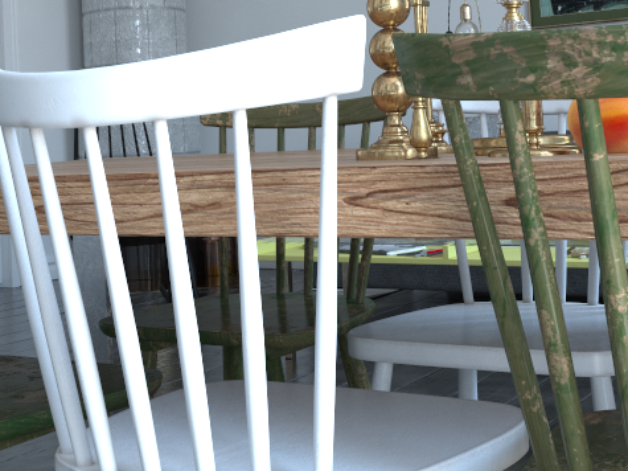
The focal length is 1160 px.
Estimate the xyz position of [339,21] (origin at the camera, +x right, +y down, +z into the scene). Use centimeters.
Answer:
(2, -17, 94)

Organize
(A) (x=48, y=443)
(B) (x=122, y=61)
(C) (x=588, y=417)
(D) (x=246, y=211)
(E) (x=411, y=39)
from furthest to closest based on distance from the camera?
1. (B) (x=122, y=61)
2. (A) (x=48, y=443)
3. (C) (x=588, y=417)
4. (D) (x=246, y=211)
5. (E) (x=411, y=39)

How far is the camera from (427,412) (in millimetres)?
1314

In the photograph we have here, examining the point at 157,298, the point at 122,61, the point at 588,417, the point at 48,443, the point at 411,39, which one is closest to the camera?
the point at 411,39

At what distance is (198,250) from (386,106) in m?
5.23

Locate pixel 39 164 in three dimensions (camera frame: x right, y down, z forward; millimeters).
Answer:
(-248, -63, 1037)

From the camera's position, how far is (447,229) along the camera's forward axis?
98 centimetres

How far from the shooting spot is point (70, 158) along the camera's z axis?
22.0 feet

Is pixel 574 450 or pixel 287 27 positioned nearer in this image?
pixel 574 450

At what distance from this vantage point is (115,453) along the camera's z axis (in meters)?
1.19

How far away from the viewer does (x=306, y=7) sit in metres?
6.45

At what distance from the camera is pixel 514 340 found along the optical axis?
3.11 ft

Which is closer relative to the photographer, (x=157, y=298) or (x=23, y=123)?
(x=23, y=123)

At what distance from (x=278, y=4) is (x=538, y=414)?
18.9 ft

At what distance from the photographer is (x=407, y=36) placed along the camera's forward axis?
3.00 ft

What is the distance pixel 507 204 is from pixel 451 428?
1.19 ft

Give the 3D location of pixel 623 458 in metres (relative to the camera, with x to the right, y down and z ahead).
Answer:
(0.28, 0.20, 1.11)

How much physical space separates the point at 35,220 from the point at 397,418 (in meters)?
0.45

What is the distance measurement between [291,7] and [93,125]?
18.5 ft

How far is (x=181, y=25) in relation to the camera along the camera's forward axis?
6.58m

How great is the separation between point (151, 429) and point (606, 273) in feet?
1.43

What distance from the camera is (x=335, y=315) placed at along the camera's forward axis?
1003 mm

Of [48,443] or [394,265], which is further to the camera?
[394,265]
